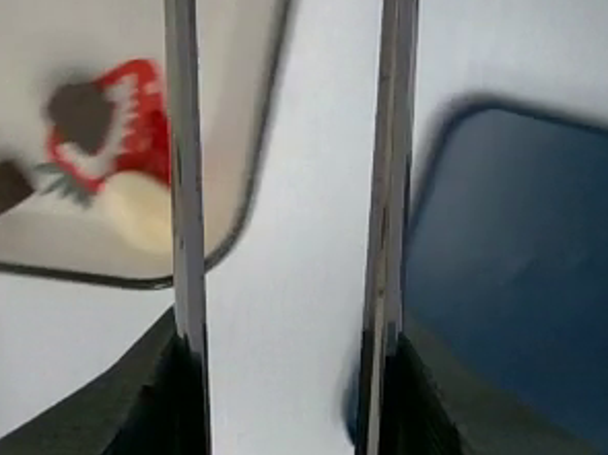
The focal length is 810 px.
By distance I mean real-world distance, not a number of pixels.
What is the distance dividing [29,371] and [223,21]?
0.180 m

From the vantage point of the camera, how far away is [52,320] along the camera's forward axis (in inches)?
14.07

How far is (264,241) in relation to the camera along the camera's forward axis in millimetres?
357

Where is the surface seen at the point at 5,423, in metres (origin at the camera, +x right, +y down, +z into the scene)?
(-0.139, 0.091, 0.375)

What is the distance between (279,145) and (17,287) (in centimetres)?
12.9

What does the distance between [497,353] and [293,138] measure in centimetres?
15.3

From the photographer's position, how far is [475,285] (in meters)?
0.380

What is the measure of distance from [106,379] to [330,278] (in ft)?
0.871

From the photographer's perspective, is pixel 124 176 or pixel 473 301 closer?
pixel 124 176

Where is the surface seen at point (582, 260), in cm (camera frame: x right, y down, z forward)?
(13.2, 1.6, 38.4)

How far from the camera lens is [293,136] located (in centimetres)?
33.9

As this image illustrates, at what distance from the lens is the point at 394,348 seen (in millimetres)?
121

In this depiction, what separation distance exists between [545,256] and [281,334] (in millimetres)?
129

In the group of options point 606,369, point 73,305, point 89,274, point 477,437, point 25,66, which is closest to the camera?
point 477,437

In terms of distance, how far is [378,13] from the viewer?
12.70 inches

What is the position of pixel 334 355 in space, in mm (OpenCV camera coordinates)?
(15, 61, 386)

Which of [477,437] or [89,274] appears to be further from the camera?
[89,274]

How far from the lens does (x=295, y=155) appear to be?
34.3cm

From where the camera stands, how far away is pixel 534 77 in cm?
34.4

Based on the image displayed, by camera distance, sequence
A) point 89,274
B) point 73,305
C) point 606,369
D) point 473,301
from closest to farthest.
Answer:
1. point 89,274
2. point 73,305
3. point 473,301
4. point 606,369

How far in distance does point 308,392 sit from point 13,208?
0.162 meters

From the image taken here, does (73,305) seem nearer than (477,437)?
No

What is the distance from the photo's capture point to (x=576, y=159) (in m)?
0.361
